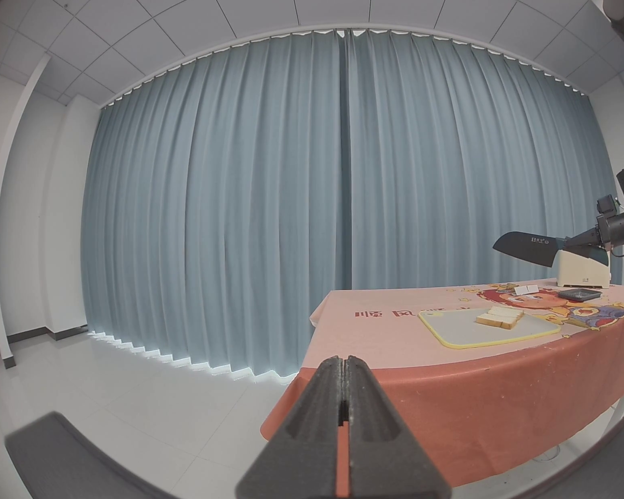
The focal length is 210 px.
* **depth to the surface at (x=175, y=227):** 4.8 ft.
* **the surface at (x=243, y=154) depth:** 4.6 ft.
* **the surface at (x=374, y=73) range from camera:** 4.1 ft.
* **the surface at (x=251, y=104) range from camera:** 4.6 ft.
* **the surface at (x=233, y=146) observed depth:** 4.6 ft.
* **lens-to-surface at (x=215, y=105) distance:** 4.7 ft.
